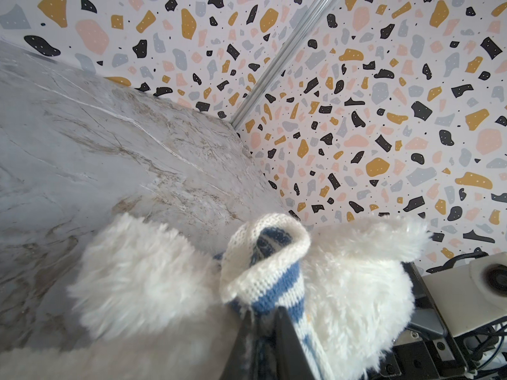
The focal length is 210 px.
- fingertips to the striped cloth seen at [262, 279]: 26 mm
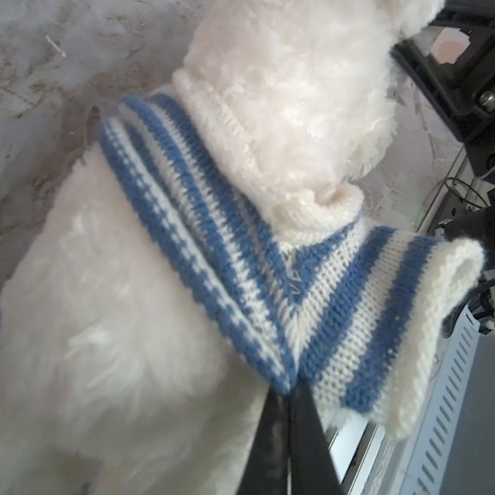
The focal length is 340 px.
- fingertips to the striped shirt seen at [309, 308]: 26 mm
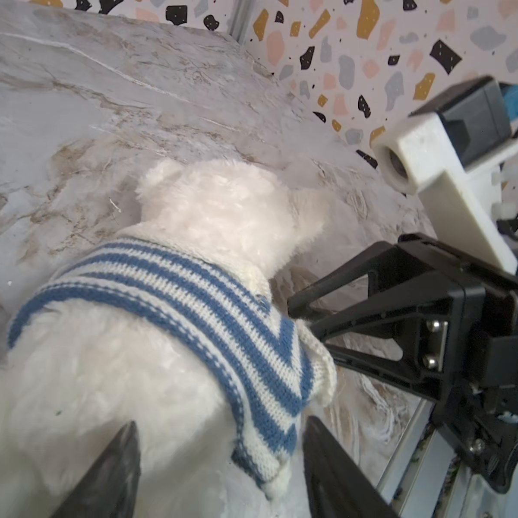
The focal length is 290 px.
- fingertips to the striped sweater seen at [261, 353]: 40 mm
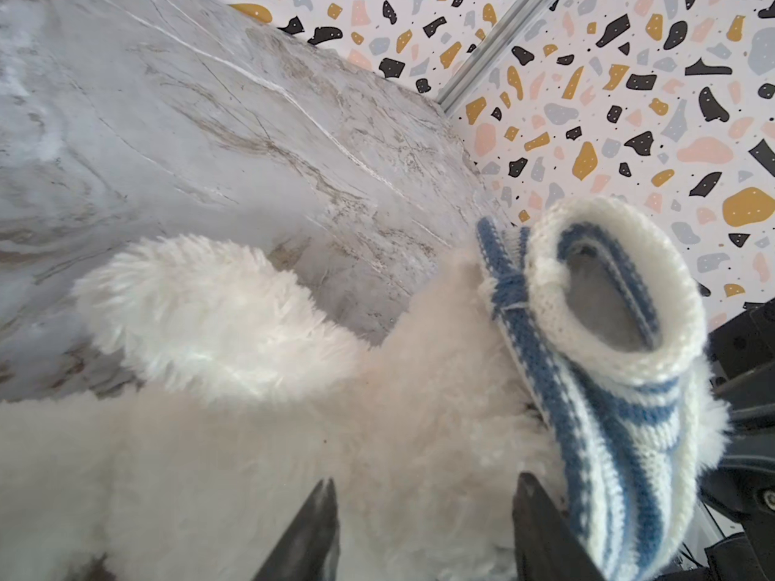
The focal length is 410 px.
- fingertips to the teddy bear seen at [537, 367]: 40 mm
